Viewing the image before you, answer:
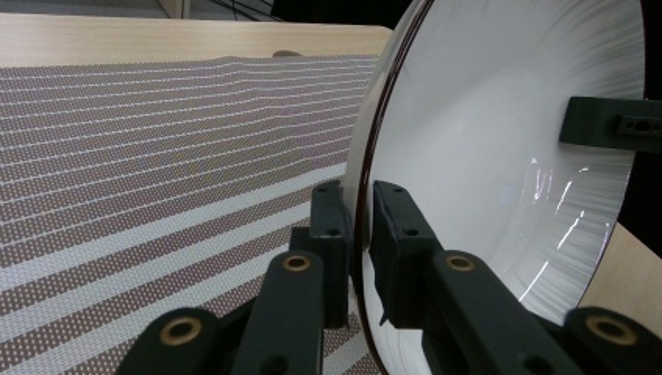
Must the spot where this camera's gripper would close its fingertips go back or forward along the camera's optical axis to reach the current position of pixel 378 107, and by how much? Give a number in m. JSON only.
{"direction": "back", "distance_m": 0.026}

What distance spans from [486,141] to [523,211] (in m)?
0.058

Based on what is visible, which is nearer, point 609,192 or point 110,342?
point 110,342

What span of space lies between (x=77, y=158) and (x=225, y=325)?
0.652 ft

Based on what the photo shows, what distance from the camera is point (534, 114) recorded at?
0.177m

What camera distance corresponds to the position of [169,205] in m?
0.206

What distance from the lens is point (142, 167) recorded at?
0.216 m

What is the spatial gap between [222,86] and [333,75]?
133mm

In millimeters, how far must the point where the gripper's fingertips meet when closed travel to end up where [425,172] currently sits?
54

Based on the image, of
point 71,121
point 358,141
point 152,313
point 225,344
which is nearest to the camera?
point 225,344

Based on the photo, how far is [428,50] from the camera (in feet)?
0.371

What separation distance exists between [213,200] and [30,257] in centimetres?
9.3

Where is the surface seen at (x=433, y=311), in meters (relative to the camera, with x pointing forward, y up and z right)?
(0.072, -0.026, 0.022)

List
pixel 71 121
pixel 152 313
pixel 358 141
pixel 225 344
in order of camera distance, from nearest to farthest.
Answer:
pixel 225 344, pixel 358 141, pixel 152 313, pixel 71 121

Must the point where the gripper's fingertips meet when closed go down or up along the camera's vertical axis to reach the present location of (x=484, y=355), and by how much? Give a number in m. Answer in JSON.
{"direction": "down", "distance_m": 0.017}

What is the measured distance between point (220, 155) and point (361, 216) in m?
0.180

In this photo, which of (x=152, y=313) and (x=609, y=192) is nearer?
(x=152, y=313)

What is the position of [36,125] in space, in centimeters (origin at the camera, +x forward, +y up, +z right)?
(20.8, 3.8, -18.2)

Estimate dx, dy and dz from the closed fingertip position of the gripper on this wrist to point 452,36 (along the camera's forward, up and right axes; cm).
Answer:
(0.4, 6.0, 3.3)

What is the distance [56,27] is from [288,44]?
0.691 ft

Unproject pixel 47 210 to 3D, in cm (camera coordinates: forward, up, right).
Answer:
(17.9, -1.2, -15.1)

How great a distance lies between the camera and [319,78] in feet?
1.192

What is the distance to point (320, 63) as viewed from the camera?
38.7cm

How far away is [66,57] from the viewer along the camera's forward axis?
10.01 inches

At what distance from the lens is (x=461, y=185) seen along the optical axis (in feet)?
0.562

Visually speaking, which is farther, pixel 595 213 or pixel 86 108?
pixel 86 108

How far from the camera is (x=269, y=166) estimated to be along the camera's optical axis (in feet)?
0.840
